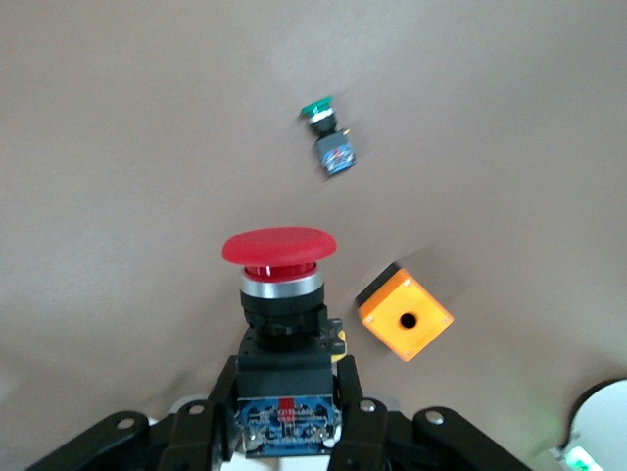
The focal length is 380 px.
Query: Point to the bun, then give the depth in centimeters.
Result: This image doesn't seem to have a bun in it.
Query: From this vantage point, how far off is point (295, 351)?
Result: About 13 cm from the camera.
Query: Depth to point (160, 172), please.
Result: 44 cm from the camera.
